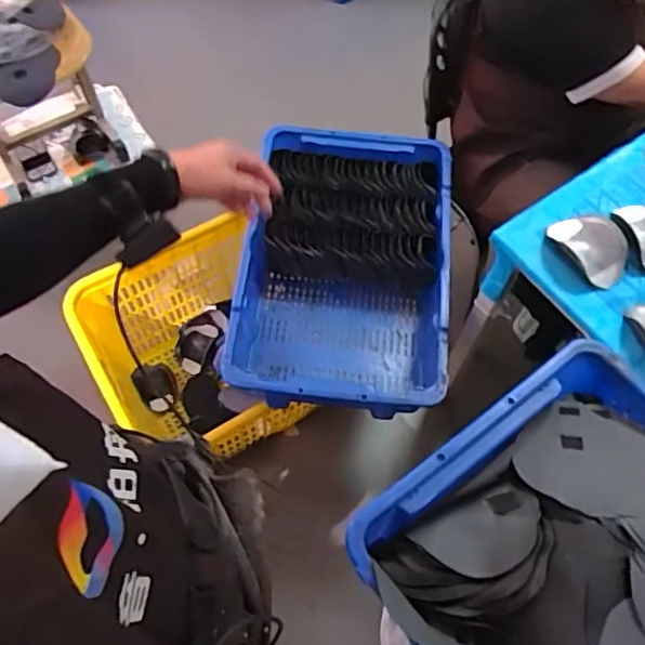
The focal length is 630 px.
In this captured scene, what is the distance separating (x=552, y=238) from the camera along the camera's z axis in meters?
1.096

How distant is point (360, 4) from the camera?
2387 millimetres

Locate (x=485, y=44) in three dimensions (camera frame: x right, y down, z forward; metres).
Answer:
(0.347, -0.591, 1.347)

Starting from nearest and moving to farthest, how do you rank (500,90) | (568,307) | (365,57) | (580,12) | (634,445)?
1. (634,445)
2. (568,307)
3. (580,12)
4. (500,90)
5. (365,57)

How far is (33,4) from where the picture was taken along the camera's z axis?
1.527 m

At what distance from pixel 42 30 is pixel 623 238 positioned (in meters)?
1.389

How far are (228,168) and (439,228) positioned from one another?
75.8cm

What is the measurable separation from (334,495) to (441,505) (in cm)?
88.6

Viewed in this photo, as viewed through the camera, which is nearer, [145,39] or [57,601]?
[57,601]

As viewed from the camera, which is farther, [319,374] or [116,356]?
[116,356]

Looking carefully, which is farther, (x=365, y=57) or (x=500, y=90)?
(x=365, y=57)

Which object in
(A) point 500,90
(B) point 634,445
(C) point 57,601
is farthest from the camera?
(A) point 500,90

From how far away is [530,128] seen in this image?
4.501 feet

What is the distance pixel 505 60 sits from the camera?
4.347 ft

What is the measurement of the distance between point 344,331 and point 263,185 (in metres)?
0.692

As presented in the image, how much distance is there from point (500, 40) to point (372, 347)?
70.0 cm

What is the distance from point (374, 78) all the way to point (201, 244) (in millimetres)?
915

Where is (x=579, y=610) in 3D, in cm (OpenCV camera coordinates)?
(27.7, 31.1, 68.2)

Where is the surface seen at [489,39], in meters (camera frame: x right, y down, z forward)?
(0.355, -0.601, 1.344)

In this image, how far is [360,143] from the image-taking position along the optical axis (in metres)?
1.477

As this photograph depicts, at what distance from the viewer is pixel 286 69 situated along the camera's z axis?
2.132m

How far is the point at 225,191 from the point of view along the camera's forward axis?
0.731 metres

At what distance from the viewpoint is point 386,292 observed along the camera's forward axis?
4.783 feet
